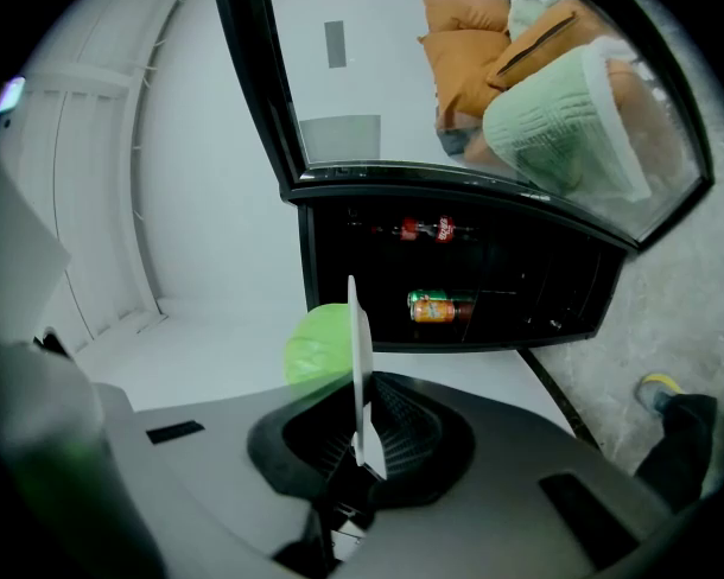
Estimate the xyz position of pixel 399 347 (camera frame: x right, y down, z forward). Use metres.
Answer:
(0.088, 0.137, 0.408)

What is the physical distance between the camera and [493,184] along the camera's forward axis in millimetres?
210

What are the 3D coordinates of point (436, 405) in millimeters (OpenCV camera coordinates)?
(31, 49, 64)

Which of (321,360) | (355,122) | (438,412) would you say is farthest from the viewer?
(355,122)

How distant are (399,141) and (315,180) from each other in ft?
0.426

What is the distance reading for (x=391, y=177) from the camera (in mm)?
223

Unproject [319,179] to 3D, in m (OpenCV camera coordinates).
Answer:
(-0.061, -0.157, 0.230)

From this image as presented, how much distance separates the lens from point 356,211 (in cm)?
33.9

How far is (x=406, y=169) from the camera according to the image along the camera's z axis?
0.709 ft

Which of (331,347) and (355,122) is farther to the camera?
(355,122)

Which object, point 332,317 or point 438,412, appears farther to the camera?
point 332,317

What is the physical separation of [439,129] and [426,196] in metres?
0.098

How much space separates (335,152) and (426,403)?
284mm

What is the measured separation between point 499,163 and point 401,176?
0.161m

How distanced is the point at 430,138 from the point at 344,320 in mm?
261

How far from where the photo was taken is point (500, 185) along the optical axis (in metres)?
0.209

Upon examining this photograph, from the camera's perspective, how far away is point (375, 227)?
1.513 feet

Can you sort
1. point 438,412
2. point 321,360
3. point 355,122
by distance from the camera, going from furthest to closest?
point 355,122 > point 321,360 > point 438,412

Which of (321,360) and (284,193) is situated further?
(284,193)

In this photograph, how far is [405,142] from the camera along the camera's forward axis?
0.651 feet

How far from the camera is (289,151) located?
18.8cm

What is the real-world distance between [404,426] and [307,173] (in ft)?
0.974

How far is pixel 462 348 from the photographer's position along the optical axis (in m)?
0.386
